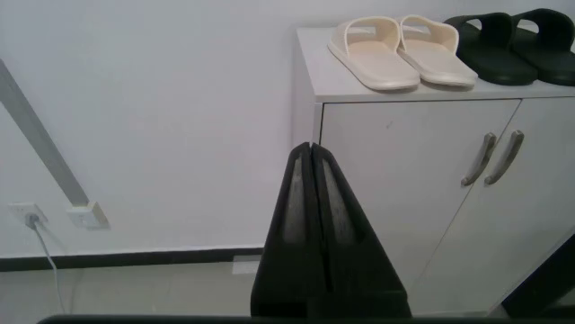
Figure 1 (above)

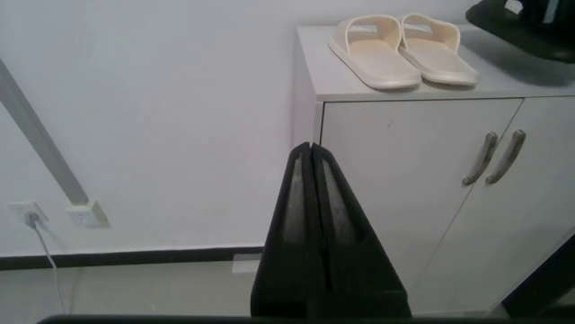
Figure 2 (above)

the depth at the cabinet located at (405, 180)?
approximately 38.2 cm

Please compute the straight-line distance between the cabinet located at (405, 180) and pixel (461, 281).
approximately 35.9 cm

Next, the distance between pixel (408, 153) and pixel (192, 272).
approximately 71.7 cm

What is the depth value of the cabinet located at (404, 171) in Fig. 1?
approximately 37.2 cm

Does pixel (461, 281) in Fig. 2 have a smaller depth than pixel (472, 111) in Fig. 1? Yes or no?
no

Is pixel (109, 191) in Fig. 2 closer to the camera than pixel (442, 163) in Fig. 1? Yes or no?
no

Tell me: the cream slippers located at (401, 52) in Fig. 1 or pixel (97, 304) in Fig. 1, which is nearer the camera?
the cream slippers located at (401, 52) in Fig. 1

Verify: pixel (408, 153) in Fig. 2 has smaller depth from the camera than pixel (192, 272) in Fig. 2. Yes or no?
yes

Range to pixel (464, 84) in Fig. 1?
approximately 30.1 cm

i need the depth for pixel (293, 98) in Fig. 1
approximately 55.1 cm

